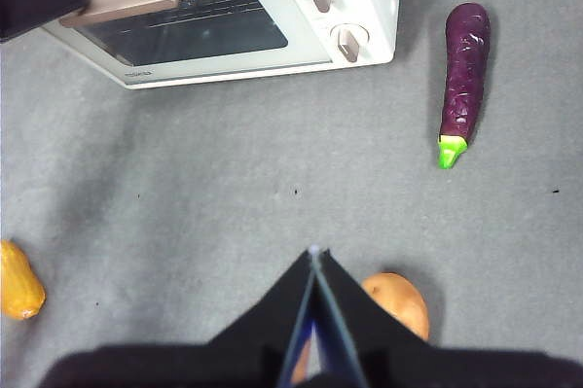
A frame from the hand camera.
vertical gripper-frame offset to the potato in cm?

15.1 cm down

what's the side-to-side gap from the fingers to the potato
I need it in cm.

6.5 cm right

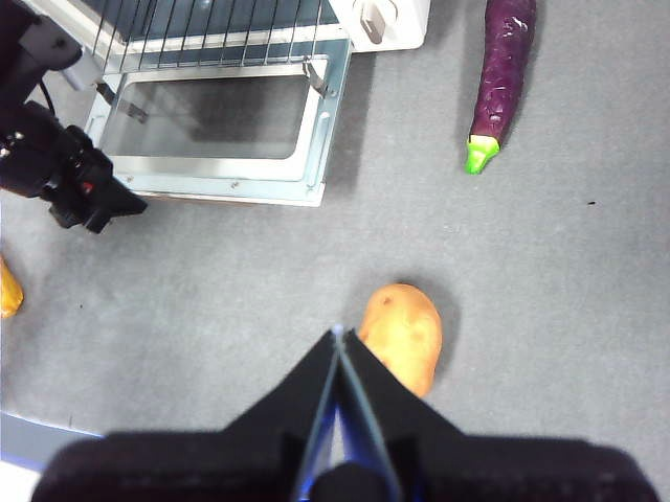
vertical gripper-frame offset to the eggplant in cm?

6.3 cm up

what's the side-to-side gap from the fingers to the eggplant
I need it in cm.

13.0 cm right

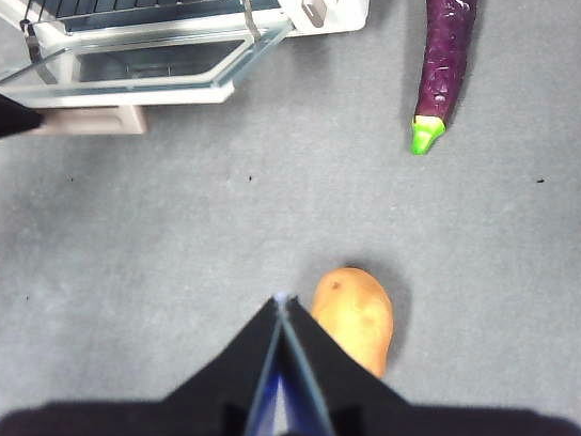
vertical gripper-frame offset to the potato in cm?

12.2 cm down

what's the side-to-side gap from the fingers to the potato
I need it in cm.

5.0 cm right

